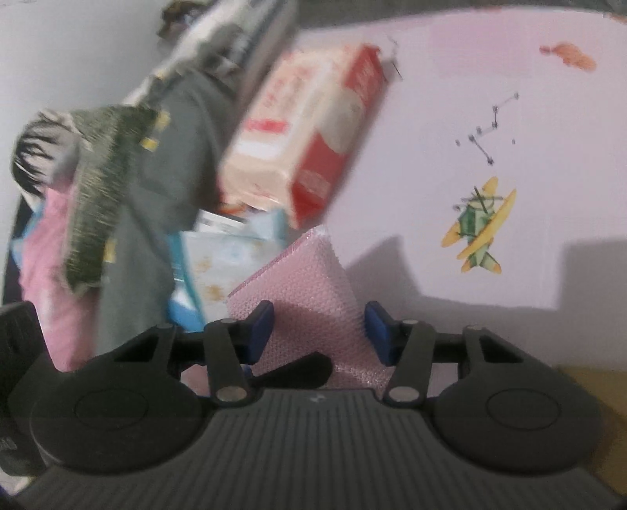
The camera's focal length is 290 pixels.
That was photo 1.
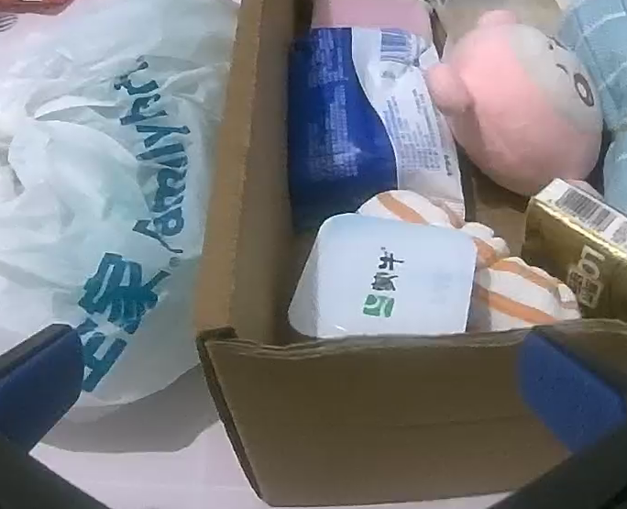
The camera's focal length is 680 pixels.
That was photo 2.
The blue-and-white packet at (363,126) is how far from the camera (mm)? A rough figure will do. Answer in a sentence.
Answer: In this image, the depth of the blue-and-white packet at (363,126) is roughly 330 mm.
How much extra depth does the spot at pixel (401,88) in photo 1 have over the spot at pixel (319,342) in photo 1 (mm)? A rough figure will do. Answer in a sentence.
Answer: Behind the spot at pixel (319,342) in photo 1, at a greater camera distance, sits the spot at pixel (401,88) in photo 1, by 101 mm.
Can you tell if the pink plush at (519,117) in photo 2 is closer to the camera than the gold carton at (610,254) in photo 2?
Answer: nope
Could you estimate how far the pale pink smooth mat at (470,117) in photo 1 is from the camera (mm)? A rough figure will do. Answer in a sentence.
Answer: The pale pink smooth mat at (470,117) in photo 1 is at a depth of 189 mm.
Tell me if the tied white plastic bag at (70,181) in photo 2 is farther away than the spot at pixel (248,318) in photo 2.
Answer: yep
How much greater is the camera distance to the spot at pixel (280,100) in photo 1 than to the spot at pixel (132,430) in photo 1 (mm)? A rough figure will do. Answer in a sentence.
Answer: The difference in camera distance, the spot at pixel (280,100) in photo 1 minus the spot at pixel (132,430) in photo 1, is 193 mm.
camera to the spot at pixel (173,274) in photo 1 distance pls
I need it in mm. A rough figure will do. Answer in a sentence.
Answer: The spot at pixel (173,274) in photo 1 has a depth from the camera of 273 mm.
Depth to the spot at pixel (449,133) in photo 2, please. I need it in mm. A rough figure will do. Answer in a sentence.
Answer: Looking through the camera, the spot at pixel (449,133) in photo 2 is about 333 mm away.
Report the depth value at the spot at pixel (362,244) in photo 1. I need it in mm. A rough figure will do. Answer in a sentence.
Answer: The camera is separated from the spot at pixel (362,244) in photo 1 by 217 mm.
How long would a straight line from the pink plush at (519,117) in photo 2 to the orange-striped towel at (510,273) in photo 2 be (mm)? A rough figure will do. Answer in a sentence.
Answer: As the crow flies, the pink plush at (519,117) in photo 2 to the orange-striped towel at (510,273) in photo 2 is 85 mm.
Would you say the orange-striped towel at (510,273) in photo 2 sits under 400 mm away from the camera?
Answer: yep
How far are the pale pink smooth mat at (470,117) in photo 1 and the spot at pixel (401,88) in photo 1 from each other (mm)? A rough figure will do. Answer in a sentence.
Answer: A straight line from the pale pink smooth mat at (470,117) in photo 1 to the spot at pixel (401,88) in photo 1 would be 76 mm long.
